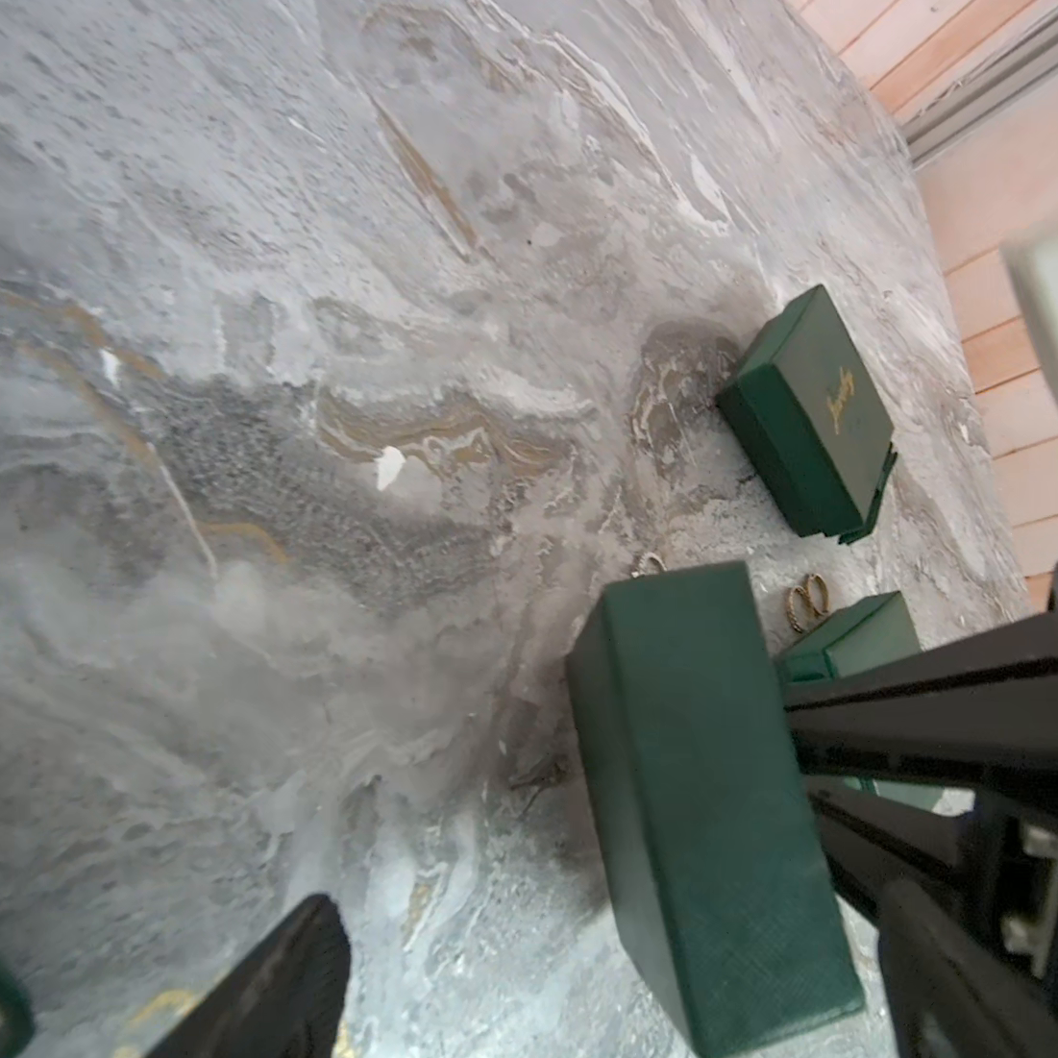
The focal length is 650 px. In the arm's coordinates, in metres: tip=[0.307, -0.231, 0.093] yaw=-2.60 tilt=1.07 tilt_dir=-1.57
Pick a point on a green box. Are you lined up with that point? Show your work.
Green box: at (799, 398)
Going straight down, the gripper lands at: (379, 884)
Offset right in the picture ≈ 0.140 m
Offset up in the picture ≈ 0.168 m
Picture right, in the arm's axes = (cos(yaw), sin(yaw)) = (cos(-2.60), sin(-2.60)) = (-0.857, -0.516)
Picture up, in the arm's axes = (-sin(yaw), cos(yaw)) = (0.516, -0.857)
Move = offset right × picture right + offset up × picture up = 0.140 × (-0.857, -0.516) + 0.168 × (0.516, -0.857) = (-0.033, -0.216) m
Target = tip + move = (0.307, -0.231) + (-0.033, -0.216) = (0.274, -0.447) m
Distance to move = √((-0.033)² + (-0.216)²) = 0.219 m
Lined up (within 0.02 m)? 0.219 ≥ 0.02, so no
